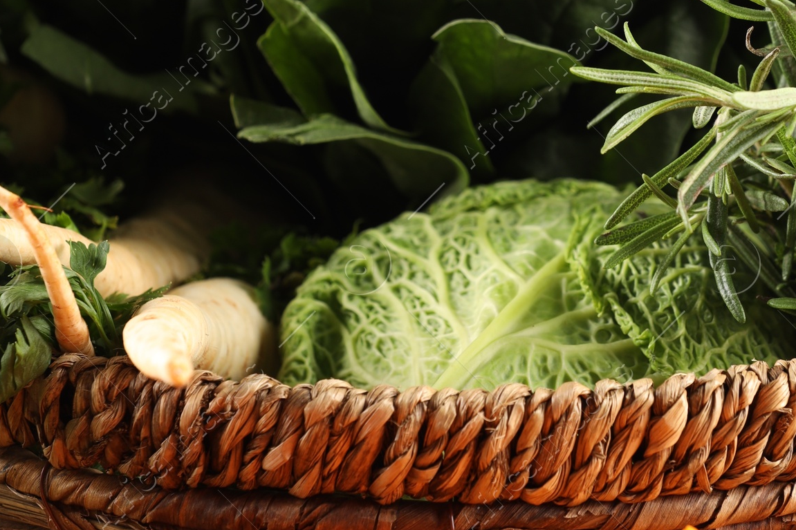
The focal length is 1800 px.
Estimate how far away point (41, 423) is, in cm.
45.7
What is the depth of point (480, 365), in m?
0.505
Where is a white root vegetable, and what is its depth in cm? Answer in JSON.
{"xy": [200, 334], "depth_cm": 48.8}
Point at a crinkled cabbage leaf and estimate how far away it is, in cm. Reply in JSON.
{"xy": [510, 299], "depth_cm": 52.3}
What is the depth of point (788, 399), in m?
0.439
